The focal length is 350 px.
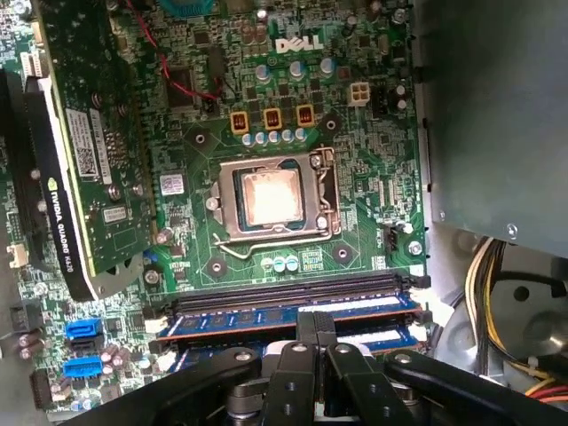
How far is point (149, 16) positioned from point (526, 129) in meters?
0.193

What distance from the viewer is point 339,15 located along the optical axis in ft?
0.636

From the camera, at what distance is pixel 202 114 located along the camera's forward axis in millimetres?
199

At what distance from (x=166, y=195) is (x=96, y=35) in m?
0.086

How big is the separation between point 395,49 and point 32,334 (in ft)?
0.874

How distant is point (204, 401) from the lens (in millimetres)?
94

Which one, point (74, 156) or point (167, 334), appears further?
point (167, 334)

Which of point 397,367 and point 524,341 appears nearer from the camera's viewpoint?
point 397,367

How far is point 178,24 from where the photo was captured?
0.193 m

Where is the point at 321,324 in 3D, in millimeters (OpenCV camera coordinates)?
(16, 45, 147)

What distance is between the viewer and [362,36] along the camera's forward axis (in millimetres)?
195

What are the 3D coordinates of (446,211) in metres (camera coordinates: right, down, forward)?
(0.091, -0.003, 0.196)

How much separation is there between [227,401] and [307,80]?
0.540ft

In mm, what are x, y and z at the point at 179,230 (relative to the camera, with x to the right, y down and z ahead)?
(-61, 8, 205)

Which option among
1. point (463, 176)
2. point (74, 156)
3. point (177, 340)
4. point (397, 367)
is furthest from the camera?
point (177, 340)

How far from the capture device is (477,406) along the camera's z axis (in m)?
0.085

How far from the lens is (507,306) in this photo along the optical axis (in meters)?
0.223

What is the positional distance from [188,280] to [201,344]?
38mm

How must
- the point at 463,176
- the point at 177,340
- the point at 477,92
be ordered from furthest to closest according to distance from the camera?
1. the point at 177,340
2. the point at 463,176
3. the point at 477,92

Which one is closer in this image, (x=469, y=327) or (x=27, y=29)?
(x=27, y=29)

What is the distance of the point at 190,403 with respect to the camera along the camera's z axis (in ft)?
0.293

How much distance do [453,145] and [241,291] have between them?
14.1 cm

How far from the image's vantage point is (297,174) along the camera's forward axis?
0.198m
